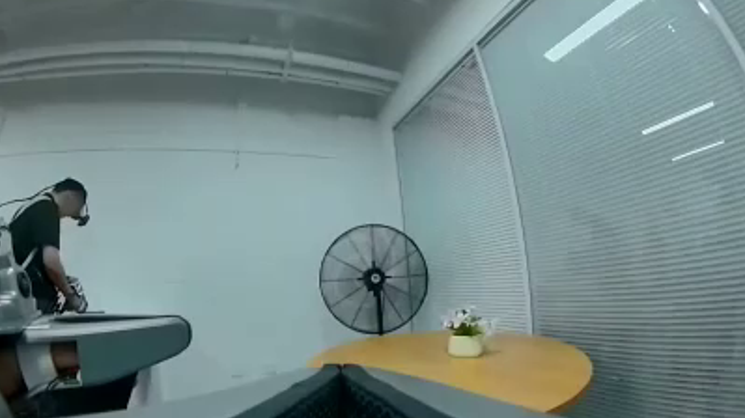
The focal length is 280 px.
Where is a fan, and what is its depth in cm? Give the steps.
Location: (370, 273)
Opposite edges: (335, 241), (412, 317)
Size in pixels = sqrt((412 - 335)^2 + (317 - 241)^2) = 108 px
True size: about 80.4 cm
Depth = focal length * true size / size in pixels = 280 * 80.4 / 108 = 208.4 cm
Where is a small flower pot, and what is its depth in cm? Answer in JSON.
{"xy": [462, 346], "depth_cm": 94.4}
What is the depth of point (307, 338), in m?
2.152
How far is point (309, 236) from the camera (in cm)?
232.4
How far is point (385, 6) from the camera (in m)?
2.352
